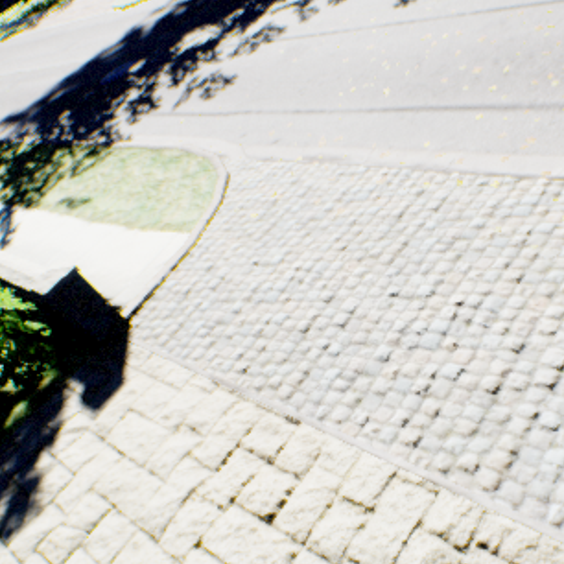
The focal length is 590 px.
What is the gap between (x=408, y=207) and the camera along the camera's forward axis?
20.9 ft

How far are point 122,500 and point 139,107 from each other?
438 inches

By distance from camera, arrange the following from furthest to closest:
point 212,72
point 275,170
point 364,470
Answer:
1. point 212,72
2. point 275,170
3. point 364,470

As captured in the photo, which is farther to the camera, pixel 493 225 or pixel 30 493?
pixel 30 493

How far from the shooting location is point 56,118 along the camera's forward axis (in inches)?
699

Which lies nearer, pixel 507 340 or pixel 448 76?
pixel 507 340

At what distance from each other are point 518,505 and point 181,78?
13.5 meters

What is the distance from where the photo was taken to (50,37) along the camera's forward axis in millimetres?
30251

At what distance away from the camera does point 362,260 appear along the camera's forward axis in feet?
19.8

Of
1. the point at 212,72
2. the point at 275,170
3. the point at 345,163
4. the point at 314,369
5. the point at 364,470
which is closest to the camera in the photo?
the point at 364,470

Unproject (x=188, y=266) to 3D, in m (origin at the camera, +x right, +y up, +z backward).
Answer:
(-1.08, 0.15, -7.81)

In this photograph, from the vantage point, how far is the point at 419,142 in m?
7.30

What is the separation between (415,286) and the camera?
532cm

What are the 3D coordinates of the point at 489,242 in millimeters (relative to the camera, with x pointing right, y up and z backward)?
(1924, 362, -5241)

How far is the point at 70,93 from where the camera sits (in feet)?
63.4

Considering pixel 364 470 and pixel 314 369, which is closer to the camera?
pixel 364 470

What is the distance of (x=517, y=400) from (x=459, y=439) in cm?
50

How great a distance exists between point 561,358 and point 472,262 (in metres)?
1.42

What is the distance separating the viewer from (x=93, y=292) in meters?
7.14

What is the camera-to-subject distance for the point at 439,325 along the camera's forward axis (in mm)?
4827

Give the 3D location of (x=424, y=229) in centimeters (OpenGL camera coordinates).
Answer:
(147, 52, -590)

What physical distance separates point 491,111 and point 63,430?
19.7ft

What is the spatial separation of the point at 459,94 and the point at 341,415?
16.4ft
